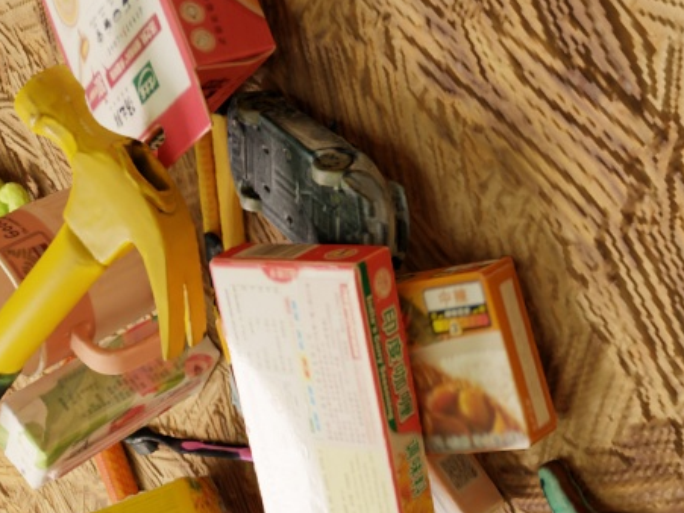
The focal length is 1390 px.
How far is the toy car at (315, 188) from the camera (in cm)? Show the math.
Edges: (222, 113), (409, 242)
Real size parallel to the image plane ≈ 9.9 cm
Apparent size = sqrt((409 - 222)^2 + (242 - 113)^2) = 227 px
Distance from the camera = focal length * real size / apparent size = 1390 * 9.9 / 227 = 60.6 cm
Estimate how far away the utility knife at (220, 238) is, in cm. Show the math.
Edges: (196, 142), (227, 362)
Real size parallel to the image plane ≈ 11.4 cm
Apparent size = sqrt((227 - 196)^2 + (362 - 142)^2) = 222 px
Distance from the camera = focal length * real size / apparent size = 1390 * 11.4 / 222 = 71.4 cm
